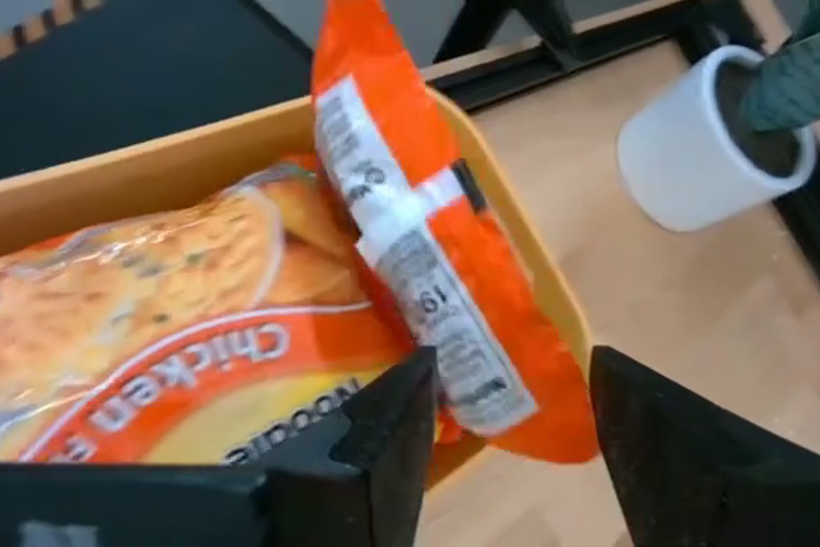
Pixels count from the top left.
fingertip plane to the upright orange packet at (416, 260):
0.010 m
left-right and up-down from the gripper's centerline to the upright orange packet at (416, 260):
left 0.021 m; up 0.021 m
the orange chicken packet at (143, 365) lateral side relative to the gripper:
left
